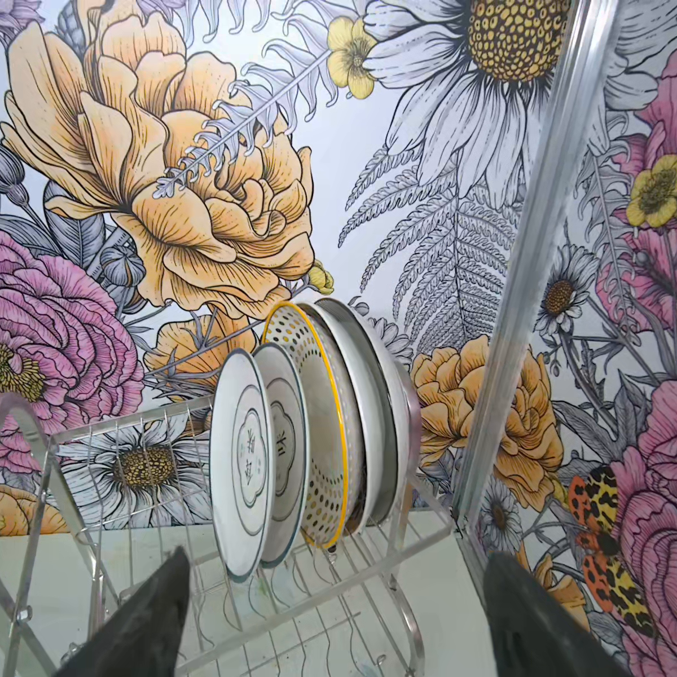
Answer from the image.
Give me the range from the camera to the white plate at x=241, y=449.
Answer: 35 centimeters
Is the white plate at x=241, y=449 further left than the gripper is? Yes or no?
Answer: Yes
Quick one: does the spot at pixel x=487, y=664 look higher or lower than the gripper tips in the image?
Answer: Lower
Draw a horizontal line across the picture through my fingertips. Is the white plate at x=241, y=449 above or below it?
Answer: Above
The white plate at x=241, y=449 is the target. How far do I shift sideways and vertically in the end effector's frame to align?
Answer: Left 8 centimeters, down 14 centimeters
